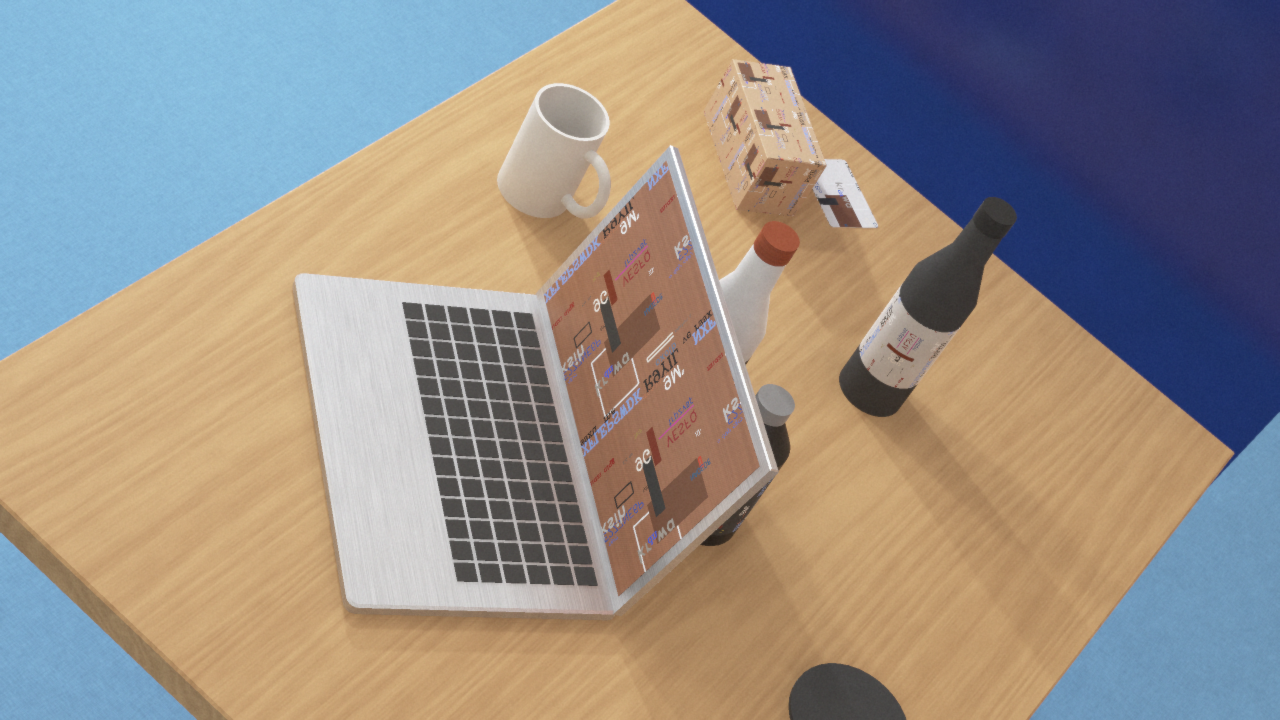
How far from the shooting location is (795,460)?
5.962 ft

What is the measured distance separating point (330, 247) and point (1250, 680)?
167.0 centimetres

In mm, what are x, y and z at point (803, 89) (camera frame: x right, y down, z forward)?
(168, -278, 2265)

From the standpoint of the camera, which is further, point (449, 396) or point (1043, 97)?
point (1043, 97)

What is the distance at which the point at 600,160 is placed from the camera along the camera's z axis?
6.014 ft

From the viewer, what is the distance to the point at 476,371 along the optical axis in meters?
1.726

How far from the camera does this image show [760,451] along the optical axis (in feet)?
5.027

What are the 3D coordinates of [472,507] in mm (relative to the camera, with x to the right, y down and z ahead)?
(-124, 109, 1637)

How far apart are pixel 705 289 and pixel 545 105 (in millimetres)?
321

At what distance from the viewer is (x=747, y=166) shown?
197.7cm

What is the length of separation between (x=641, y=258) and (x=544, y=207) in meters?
0.204

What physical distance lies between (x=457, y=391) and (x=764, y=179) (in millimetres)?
408

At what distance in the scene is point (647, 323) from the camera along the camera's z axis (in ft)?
5.488

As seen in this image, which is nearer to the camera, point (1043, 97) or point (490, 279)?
point (490, 279)

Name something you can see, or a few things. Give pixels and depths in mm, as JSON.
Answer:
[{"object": "box", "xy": [764, 138], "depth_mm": 1960}, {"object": "card", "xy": [842, 197], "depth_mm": 2062}]

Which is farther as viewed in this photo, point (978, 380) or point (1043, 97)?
point (1043, 97)

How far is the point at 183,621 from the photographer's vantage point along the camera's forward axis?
1.494 m

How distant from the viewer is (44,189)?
268.5 centimetres
